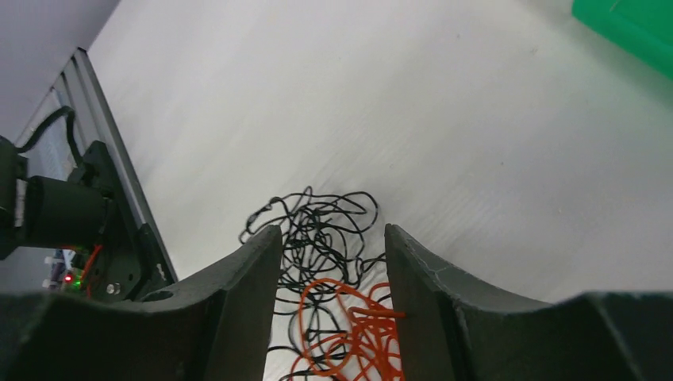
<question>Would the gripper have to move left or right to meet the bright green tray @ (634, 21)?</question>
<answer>right</answer>
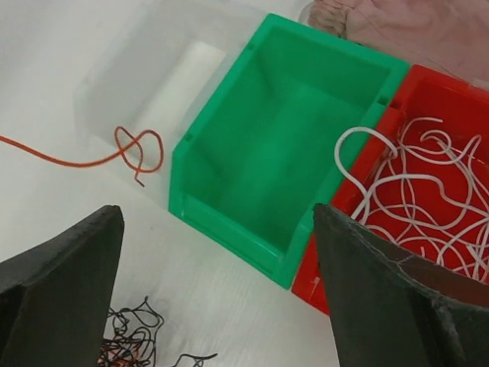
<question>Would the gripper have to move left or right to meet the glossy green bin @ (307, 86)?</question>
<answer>right</answer>
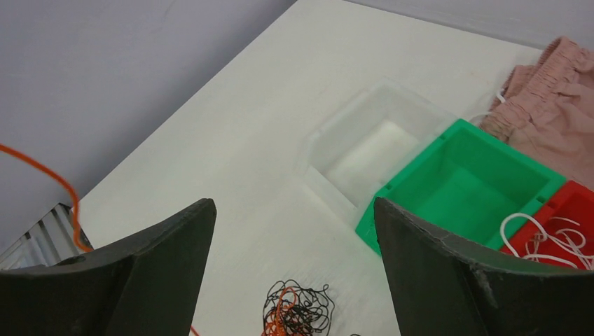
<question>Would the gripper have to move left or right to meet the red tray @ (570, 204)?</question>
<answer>right</answer>
